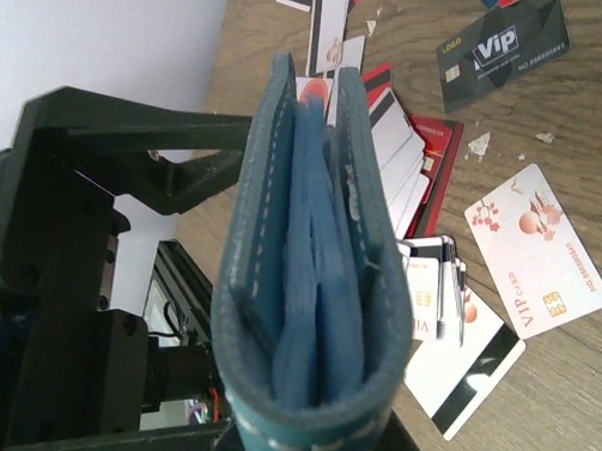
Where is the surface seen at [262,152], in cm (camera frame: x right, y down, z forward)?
(-0.5, -1.0, 6.3)

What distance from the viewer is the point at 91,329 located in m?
0.164

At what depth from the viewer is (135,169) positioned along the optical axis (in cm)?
17.2

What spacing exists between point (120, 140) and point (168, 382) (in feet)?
1.399

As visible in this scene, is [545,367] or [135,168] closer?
[135,168]

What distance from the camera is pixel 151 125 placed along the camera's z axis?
0.492ft

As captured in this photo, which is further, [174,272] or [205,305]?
[174,272]

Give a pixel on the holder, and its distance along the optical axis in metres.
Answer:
(308, 285), 0.052 metres

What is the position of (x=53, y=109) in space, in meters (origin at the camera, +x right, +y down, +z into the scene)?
(-0.081, -0.038, 0.152)

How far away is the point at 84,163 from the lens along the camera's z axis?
6.43 inches

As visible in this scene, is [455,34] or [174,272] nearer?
[455,34]

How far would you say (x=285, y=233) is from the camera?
0.059 m

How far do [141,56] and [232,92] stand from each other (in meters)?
0.181

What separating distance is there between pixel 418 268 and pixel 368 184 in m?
0.265

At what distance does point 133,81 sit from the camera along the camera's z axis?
698mm

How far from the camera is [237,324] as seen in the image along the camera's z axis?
4.6cm

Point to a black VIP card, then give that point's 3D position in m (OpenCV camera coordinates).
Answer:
[505, 49], at (0.126, -0.108, 0.284)

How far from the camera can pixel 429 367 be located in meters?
0.309

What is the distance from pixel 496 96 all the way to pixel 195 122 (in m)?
0.211
